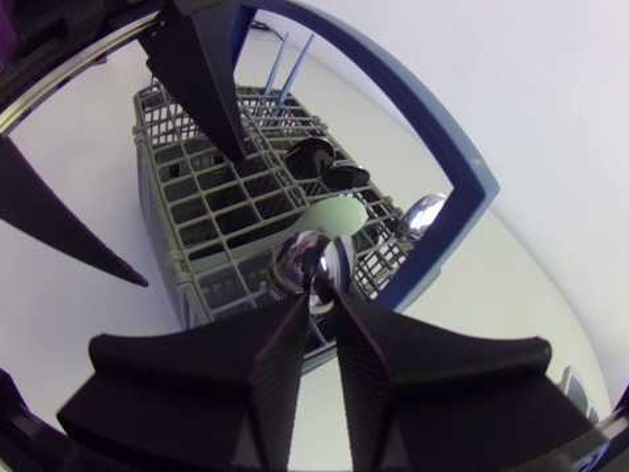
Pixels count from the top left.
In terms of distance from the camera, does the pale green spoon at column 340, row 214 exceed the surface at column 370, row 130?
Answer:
No.
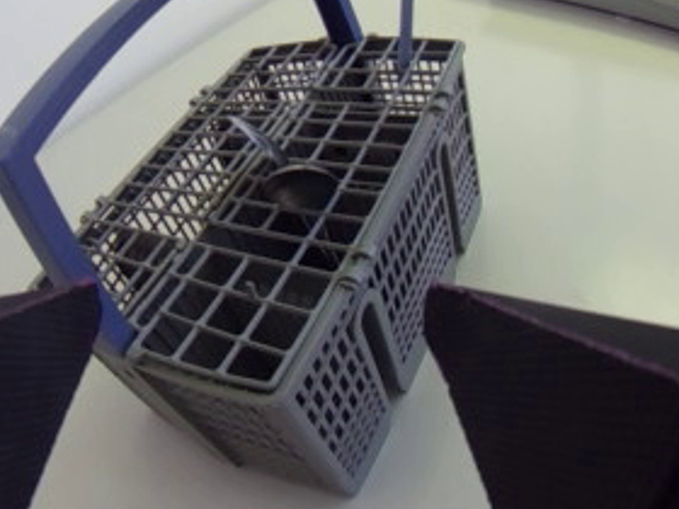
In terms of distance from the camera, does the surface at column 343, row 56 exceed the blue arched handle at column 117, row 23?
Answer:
Yes.
